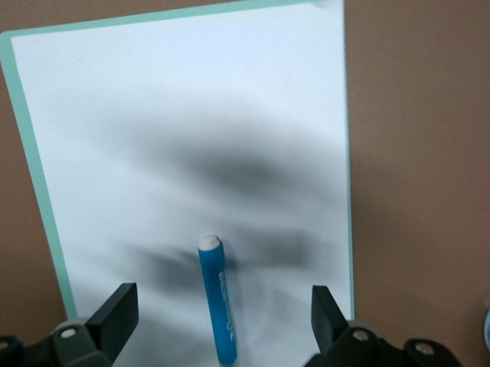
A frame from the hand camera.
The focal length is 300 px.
1. fingers to the blue marker how far
Answer in inches. Roughly is fine.
~2 inches
